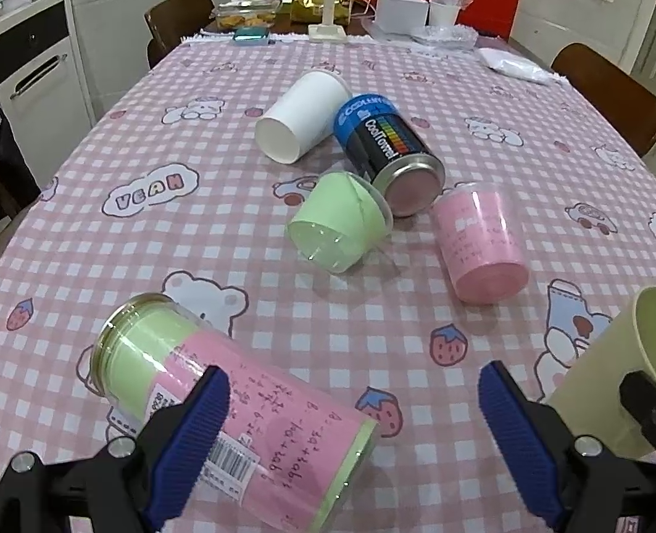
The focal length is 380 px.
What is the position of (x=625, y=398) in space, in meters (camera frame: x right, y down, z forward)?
(0.122, 0.055, 0.115)

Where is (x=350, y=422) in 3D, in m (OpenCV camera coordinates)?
(0.009, 0.063, 0.145)

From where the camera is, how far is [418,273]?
27.6 cm

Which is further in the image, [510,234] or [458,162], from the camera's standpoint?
[458,162]

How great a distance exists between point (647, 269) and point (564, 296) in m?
0.14

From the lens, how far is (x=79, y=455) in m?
0.17

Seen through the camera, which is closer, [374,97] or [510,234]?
[510,234]

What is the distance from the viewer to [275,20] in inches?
28.11

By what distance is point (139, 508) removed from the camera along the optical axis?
0.06 meters

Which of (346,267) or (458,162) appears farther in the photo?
(458,162)

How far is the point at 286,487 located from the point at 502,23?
3.794ft

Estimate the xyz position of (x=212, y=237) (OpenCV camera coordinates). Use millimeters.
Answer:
(-91, -22, 289)

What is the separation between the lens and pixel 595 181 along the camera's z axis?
15.33 inches

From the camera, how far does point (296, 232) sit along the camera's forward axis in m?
0.26

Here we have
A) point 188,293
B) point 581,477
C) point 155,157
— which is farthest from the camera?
point 155,157

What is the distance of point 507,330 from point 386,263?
0.338ft

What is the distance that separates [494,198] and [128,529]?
270mm

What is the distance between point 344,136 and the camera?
324 mm

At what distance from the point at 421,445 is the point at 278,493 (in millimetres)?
102

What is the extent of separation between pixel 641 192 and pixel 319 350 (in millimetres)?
492

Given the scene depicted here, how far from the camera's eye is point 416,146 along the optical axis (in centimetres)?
27.3

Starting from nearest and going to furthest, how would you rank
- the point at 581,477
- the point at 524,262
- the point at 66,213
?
the point at 581,477, the point at 524,262, the point at 66,213

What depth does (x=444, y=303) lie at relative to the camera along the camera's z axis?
0.855ft
